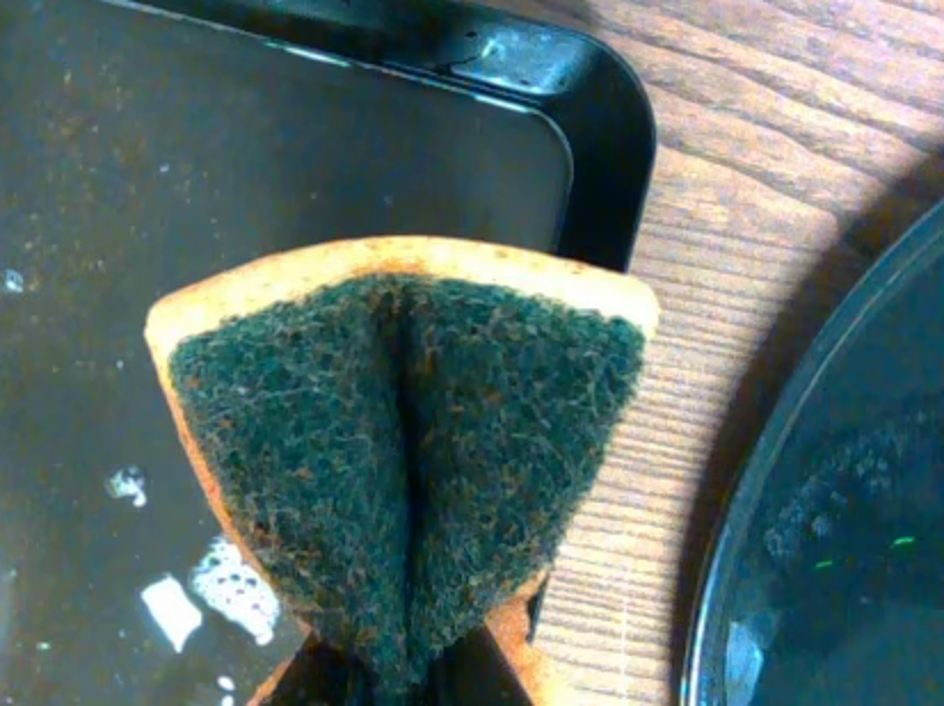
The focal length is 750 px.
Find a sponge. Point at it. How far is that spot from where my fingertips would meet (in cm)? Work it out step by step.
Where the fingertips would meet: at (390, 627), depth ≈ 9.5 cm
Sponge: at (398, 373), depth ≈ 8.3 cm
Ahead = object depth - fingertip depth = 8.3 - 9.5 = -1.2 cm
Right of the fingertips ≈ 0.1 cm
Down from the fingertips ≈ -3.3 cm
Distance = √(ahead² + right² + down²) = √((-1.2)² + 0.1² + (-3.3)²) = 3.5 cm
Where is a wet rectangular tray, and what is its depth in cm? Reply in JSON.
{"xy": [88, 124], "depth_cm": 19.5}
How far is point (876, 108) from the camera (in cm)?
21.9
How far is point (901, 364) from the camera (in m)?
0.221
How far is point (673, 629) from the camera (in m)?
0.227
